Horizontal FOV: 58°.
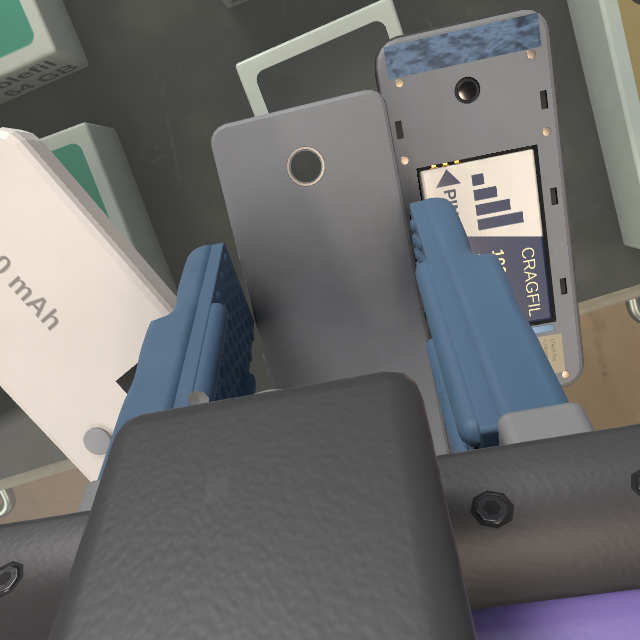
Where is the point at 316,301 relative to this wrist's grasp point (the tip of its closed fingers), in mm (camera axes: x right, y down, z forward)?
(-3, 9, 6)

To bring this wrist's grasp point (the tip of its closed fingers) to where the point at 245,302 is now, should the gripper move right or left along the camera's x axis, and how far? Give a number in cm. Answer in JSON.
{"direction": "left", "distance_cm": 2.3}

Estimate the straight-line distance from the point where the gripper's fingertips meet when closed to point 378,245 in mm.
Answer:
15

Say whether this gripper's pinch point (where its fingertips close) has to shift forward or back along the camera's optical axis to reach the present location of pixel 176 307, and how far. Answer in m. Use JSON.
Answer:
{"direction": "back", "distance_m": 0.025}

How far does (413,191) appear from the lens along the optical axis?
0.582 feet

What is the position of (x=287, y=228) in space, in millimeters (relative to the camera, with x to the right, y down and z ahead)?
(-9, -25, 160)

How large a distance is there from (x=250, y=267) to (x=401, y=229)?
4.3 cm

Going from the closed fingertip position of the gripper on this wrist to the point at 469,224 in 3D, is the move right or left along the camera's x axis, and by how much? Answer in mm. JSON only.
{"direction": "right", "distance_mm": 44}

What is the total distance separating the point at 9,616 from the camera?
6.9 cm

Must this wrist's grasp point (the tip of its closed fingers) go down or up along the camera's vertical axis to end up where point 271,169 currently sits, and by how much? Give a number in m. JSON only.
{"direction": "up", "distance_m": 0.026}

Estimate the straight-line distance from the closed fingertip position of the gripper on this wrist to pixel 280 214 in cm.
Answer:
1.9

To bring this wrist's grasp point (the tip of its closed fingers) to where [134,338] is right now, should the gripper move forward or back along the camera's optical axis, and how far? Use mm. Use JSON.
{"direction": "forward", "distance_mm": 34}

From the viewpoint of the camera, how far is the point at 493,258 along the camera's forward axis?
11.9cm

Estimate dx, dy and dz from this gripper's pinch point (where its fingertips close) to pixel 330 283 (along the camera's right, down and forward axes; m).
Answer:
(0.001, 0.004, 0.005)

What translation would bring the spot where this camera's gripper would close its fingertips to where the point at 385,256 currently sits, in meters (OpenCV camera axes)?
(0.016, -0.003, 0.002)

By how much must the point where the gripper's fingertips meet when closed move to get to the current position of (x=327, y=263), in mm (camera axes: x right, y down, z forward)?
(0, -1, 3)

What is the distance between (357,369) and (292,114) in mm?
72

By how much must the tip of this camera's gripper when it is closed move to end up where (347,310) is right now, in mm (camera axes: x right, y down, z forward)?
(6, 12, 6)

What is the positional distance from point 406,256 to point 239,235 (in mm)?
47

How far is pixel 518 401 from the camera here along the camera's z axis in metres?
0.089
